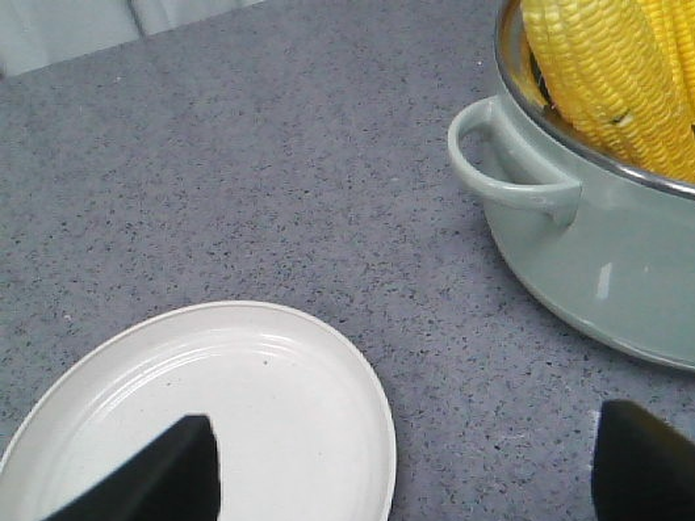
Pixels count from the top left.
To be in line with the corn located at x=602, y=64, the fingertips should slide 8.0 cm to the right.
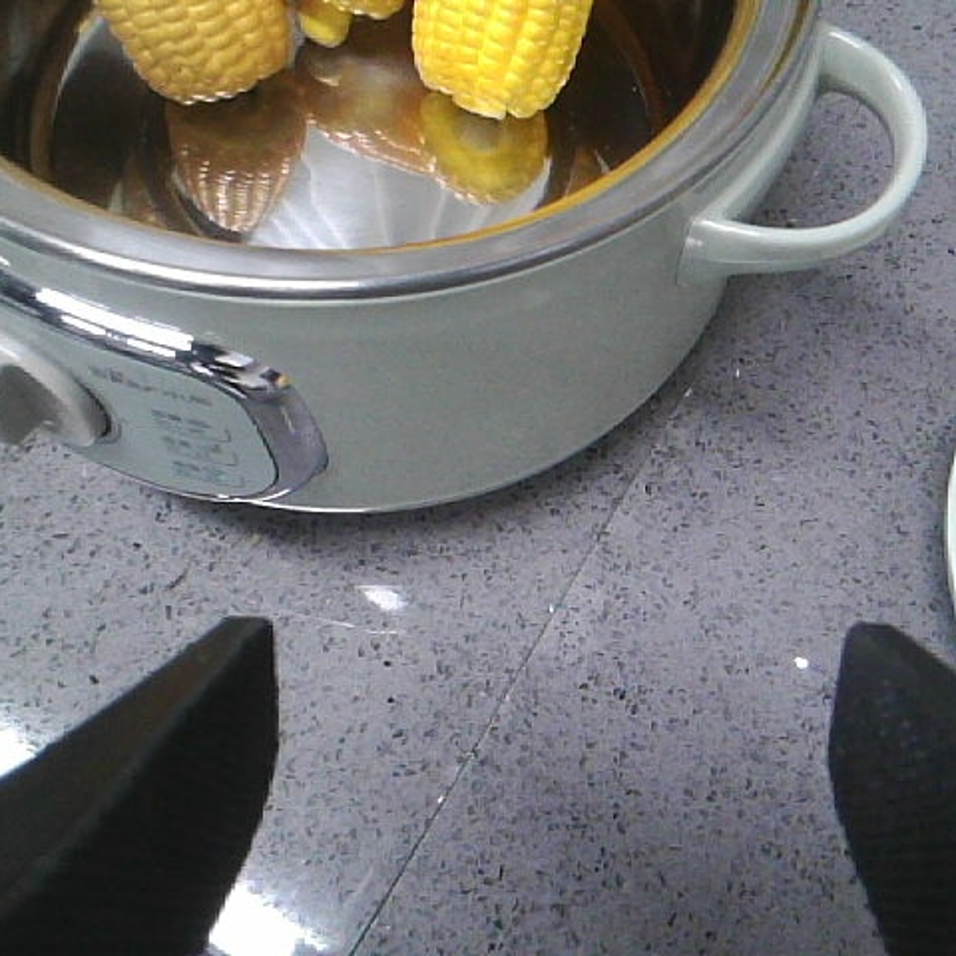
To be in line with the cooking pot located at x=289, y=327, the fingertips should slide 5.4 cm to the left.
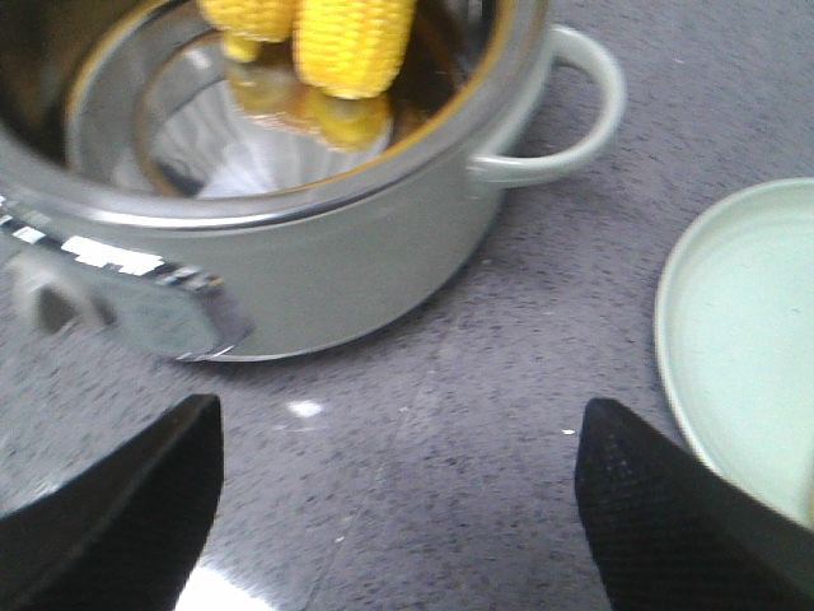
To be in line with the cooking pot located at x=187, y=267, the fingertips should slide 7.0 cm to the left.
